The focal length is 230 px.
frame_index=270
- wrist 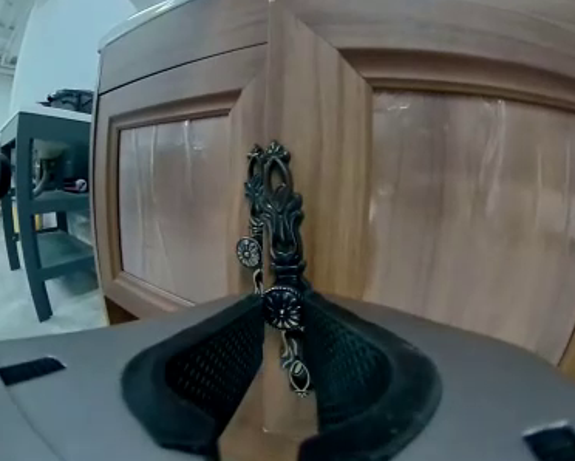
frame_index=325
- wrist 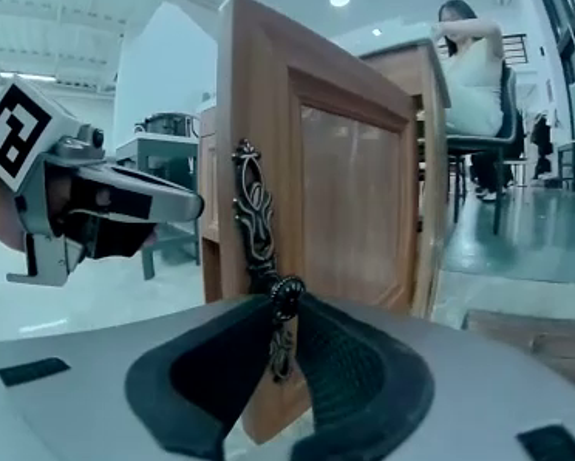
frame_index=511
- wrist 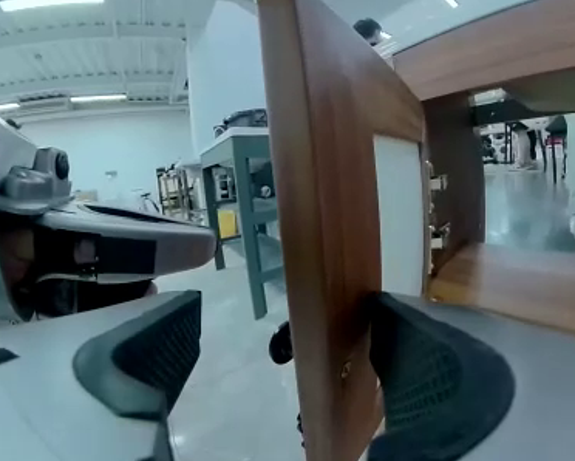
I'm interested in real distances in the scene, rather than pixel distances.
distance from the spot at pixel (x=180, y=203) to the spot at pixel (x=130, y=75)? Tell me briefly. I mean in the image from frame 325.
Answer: 364.7 cm
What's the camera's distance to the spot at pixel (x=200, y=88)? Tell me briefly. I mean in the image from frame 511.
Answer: 252.8 cm from the camera.
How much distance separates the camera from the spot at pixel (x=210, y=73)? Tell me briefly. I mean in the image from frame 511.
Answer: 263.5 cm.
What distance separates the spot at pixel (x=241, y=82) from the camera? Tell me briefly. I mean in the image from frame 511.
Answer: Roughly 305.0 cm from the viewpoint.
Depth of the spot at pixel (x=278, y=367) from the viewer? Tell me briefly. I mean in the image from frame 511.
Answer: The depth is 75.1 cm.
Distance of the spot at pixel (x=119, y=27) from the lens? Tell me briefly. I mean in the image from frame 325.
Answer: Estimated at 201.5 cm.
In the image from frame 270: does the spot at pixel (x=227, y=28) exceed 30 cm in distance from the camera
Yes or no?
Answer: No
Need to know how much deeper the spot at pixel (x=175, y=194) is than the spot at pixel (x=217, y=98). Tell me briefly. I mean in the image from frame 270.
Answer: Roughly 4.6 cm.
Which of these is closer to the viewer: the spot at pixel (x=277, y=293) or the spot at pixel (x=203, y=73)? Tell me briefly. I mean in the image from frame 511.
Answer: Pretty sure it's the spot at pixel (x=277, y=293).
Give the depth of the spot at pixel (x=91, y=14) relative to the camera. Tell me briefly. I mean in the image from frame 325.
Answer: Maybe 161.6 cm.
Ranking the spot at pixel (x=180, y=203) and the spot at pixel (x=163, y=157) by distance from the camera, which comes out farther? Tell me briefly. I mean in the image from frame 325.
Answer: The spot at pixel (x=163, y=157), it's more distant.
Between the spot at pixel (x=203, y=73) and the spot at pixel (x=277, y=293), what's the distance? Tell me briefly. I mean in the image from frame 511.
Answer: Just about 290.8 cm.
